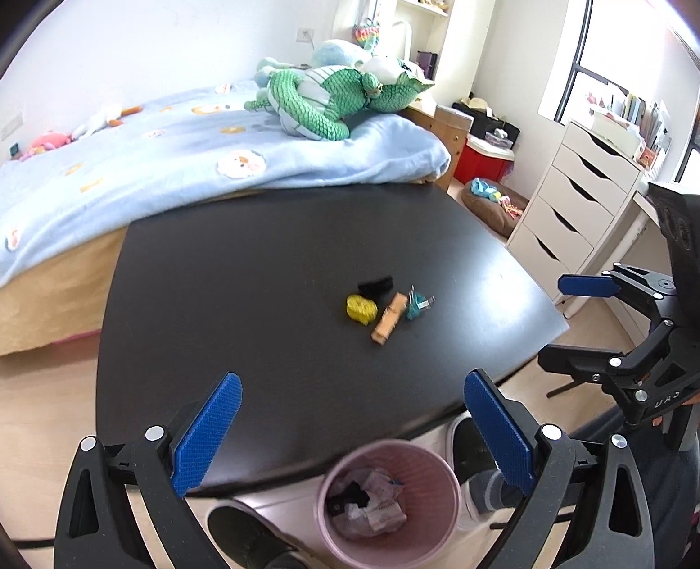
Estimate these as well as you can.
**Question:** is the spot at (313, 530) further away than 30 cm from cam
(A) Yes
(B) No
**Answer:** (A) Yes

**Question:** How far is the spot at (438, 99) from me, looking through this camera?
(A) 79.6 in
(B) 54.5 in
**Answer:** (B) 54.5 in

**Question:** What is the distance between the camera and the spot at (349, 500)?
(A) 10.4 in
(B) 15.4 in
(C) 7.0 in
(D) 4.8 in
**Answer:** (B) 15.4 in

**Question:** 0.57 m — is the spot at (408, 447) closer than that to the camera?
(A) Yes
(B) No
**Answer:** (A) Yes

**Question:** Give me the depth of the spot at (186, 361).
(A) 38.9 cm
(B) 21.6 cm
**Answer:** (B) 21.6 cm

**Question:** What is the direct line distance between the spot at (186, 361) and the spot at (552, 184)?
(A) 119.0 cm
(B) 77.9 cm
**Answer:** (A) 119.0 cm

